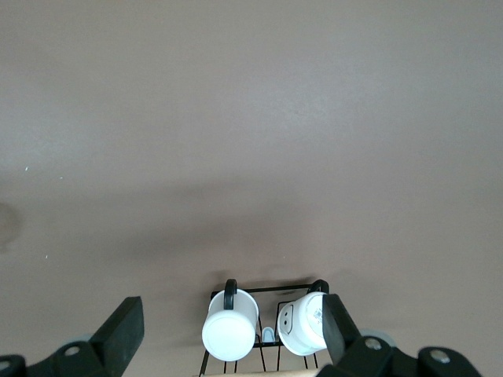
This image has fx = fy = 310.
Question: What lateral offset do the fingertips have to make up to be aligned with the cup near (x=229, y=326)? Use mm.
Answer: left: 24 mm

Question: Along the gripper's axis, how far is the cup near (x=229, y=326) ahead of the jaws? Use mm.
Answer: 297 mm

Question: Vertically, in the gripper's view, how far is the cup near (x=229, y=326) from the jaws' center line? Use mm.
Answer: down: 193 mm

